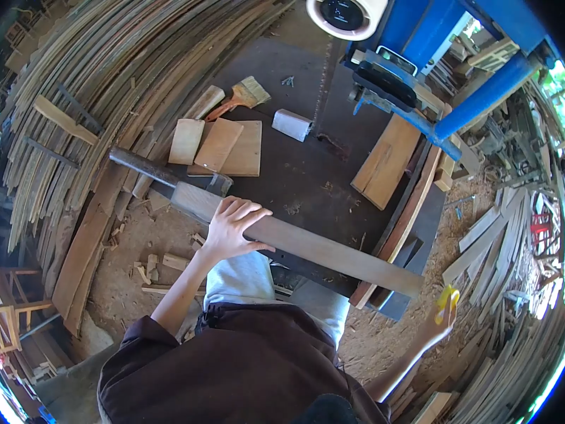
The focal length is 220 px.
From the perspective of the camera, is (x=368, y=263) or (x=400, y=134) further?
(x=400, y=134)

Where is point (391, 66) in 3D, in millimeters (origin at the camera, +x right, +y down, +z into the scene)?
(181, -236, 260)

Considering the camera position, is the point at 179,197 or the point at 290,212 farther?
the point at 290,212

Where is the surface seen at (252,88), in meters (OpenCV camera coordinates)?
(-0.078, -0.342, 0.524)

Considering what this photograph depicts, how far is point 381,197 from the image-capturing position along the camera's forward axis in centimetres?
50.3

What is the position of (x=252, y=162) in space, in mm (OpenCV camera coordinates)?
(-68, -116, 492)

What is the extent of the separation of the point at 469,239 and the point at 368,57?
5.914 feet

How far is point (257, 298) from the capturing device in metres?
0.478

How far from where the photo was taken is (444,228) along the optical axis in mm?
1311

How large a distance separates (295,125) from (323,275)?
1.197 feet

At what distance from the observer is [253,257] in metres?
0.522

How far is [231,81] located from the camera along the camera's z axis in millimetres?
521

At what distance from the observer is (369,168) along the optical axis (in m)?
0.520

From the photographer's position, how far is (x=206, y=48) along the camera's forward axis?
3.558 ft

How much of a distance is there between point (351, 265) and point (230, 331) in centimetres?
27.0

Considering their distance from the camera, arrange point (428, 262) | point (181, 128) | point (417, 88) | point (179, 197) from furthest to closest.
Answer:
point (428, 262) → point (417, 88) → point (181, 128) → point (179, 197)

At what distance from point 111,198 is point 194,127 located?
986 mm

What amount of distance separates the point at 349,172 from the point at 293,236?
237 millimetres

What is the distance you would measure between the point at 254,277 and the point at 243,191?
0.210 m

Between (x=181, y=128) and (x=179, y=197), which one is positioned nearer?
(x=179, y=197)

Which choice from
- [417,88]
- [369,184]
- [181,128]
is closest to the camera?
[181,128]

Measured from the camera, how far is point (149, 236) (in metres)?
1.183

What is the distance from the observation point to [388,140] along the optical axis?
21.18 inches
